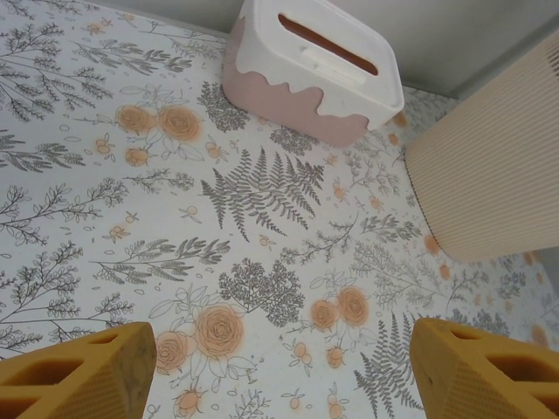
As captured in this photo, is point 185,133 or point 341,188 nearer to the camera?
point 185,133

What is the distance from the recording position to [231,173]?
33.9cm

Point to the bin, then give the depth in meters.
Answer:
(489, 158), 0.386 meters

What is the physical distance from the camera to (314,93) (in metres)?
0.342

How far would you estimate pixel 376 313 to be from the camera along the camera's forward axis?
14.37 inches

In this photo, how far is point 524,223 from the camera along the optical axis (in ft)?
1.230

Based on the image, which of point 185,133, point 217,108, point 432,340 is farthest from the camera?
point 217,108

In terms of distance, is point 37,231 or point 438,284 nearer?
point 37,231

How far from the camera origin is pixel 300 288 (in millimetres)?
328

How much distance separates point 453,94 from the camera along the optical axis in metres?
0.753

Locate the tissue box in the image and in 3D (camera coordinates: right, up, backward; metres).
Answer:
[307, 65], at (0.029, 0.135, -0.321)

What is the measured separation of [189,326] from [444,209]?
0.348 metres

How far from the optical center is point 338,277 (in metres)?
0.358

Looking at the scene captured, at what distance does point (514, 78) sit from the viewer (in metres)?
0.367

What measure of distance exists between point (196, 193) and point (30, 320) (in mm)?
153

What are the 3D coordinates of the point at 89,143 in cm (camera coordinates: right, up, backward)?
(-15.2, 5.4, -27.9)

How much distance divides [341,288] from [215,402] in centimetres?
16.4

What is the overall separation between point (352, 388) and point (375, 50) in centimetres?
36.4

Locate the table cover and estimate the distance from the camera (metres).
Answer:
(262,253), 0.323 metres

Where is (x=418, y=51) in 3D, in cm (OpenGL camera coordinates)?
(25.4, 28.1, -60.6)
